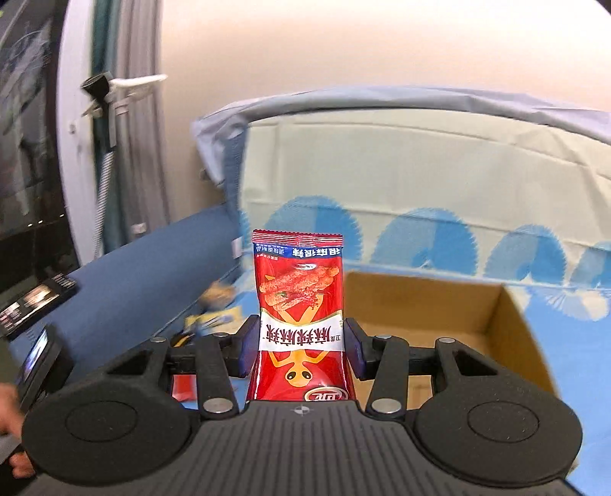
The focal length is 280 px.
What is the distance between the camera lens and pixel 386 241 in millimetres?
687

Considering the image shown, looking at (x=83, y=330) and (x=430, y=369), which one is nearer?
(x=430, y=369)

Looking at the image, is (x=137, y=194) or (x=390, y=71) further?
(x=137, y=194)

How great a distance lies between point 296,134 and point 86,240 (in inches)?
38.52

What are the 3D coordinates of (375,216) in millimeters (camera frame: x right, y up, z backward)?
(178, 95, -685)

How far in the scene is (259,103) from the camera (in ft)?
2.408

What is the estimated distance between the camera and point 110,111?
0.647m

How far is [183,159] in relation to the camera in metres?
1.032

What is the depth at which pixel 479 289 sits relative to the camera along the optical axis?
1.309 feet

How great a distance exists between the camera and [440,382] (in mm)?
69

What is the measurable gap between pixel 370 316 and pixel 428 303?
10.6cm

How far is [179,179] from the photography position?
42.14 inches

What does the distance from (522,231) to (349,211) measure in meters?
0.465

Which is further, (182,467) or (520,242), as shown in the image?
(520,242)

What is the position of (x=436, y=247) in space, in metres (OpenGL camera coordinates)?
(0.330, 0.021, -0.653)

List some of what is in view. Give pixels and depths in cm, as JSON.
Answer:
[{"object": "pillow", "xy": [419, 183], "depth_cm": 63.8}]

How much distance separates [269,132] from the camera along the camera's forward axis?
0.728 m

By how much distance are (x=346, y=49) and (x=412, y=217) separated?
55.6cm
